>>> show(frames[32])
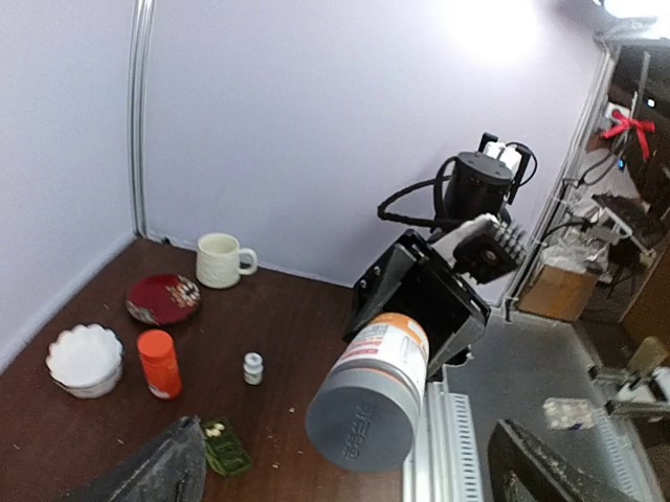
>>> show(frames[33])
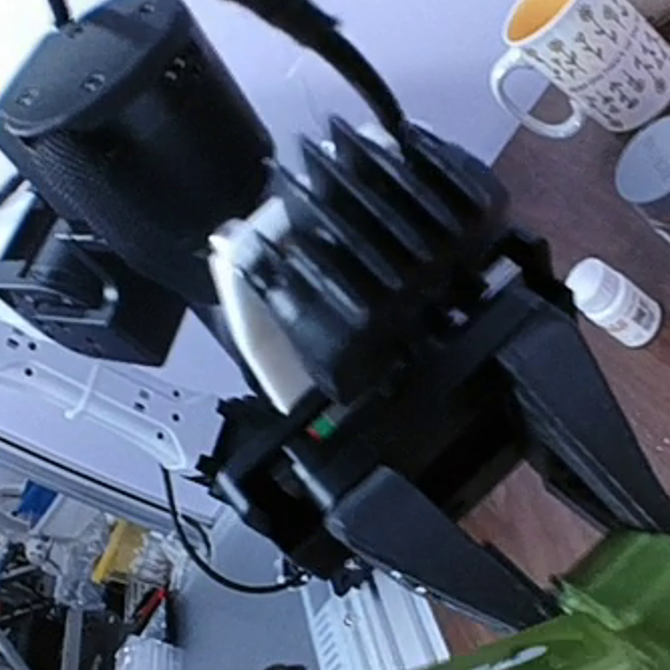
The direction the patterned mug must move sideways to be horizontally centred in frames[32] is right.
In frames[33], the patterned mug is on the right.
